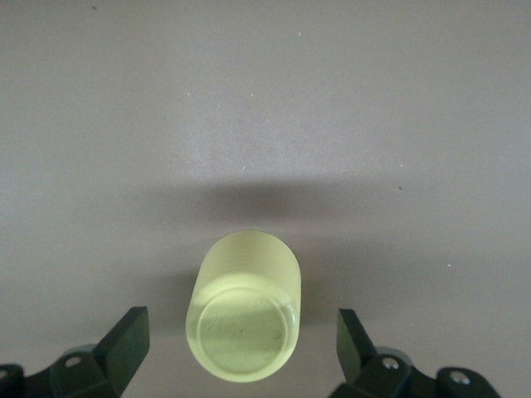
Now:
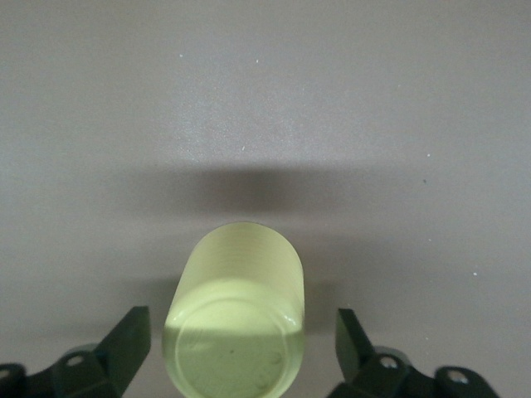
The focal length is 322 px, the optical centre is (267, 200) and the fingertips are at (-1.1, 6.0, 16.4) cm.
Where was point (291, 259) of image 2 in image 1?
[289, 259]
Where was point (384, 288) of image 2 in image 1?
[371, 282]
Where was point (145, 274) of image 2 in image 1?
[164, 276]
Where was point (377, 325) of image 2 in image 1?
[366, 315]
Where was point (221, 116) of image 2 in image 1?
[224, 142]
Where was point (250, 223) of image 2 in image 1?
[253, 231]
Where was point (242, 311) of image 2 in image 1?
[248, 298]
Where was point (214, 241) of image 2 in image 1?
[224, 246]
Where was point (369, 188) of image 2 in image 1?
[352, 196]
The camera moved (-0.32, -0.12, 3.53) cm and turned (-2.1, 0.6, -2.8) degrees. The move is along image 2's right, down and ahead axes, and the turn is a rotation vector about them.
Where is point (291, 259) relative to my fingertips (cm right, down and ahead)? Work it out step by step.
Same point in image 1: (289, 259)
Lens distortion: small
With the camera's turn undone = (289, 259) rotated by (2.1, -0.6, 2.8) degrees = (283, 248)
Parallax in y = 248 − 259 = -11 px
Pixels from centre = 248 − 200 = 48 px
Depth = (focal length × move down − pixels from centre × move ahead) ÷ parallax = (322 × (-0.12) − 48 × 3.53) ÷ (-11) = (-38.64 − 169.44) ÷ (-11) = -208.08 ÷ (-11) = 18.9 cm
Right of the camera = (x − centre x) × depth ÷ focal length = (291 − 267) × 18.9 ÷ 322 = 1.4 cm
Down from the camera = (y − centre y) × depth ÷ focal length = (259 − 200) × 18.9 ÷ 322 = 3.5 cm
Offset = (right, down, depth) − fingertips = (1.4, 3.5, 18.9) − (-1.1, 6.0, 16.4) = (2.5, -2.5, 2.5) cm
If I closed now, would that point be between the fingertips? no
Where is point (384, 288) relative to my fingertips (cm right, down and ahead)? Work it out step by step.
Same point in image 1: (371, 282)
Lens distortion: small
With the camera's turn undone = (371, 282) rotated by (2.1, -0.6, 2.8) degrees = (363, 274)
Parallax in x = 363 − 384 = -21 px
Pixels from centre = 363 − 267 = 96 px
Depth = (focal length × move right − pixels from centre × move ahead) ÷ parallax = (322 × (-0.32) − 96 × 3.53) ÷ (-21) = (-103.04 − 338.88) ÷ (-21) = -441.92 ÷ (-21) = 21.0 cm
Right of the camera = (x − centre x) × depth ÷ focal length = (384 − 267) × 21.0 ÷ 322 = 7.6 cm
Down from the camera = (y − centre y) × depth ÷ focal length = (288 − 200) × 21.0 ÷ 322 = 5.7 cm
Offset = (right, down, depth) − fingertips = (7.6, 5.7, 21.0) − (-1.1, 6.0, 16.4) = (8.7, -0.3, 4.6) cm
If I closed now, would that point be between the fingertips? no
